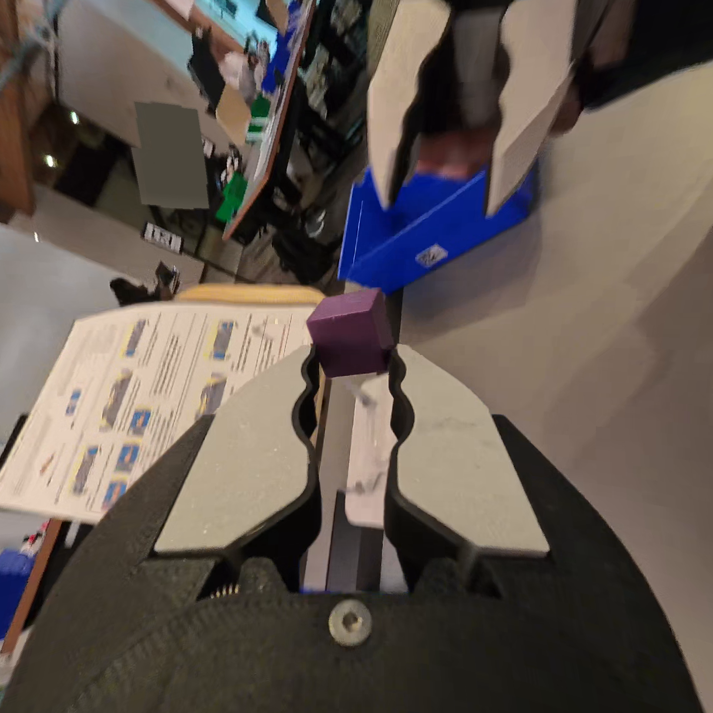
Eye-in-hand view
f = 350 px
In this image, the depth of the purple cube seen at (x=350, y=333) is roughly 0.126 meters.
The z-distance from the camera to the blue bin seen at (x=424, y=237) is 0.501 meters.
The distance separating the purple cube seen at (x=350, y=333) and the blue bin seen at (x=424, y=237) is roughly 0.417 meters.
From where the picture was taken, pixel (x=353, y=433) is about 0.583 meters away.
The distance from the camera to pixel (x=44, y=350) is 3.622 meters.
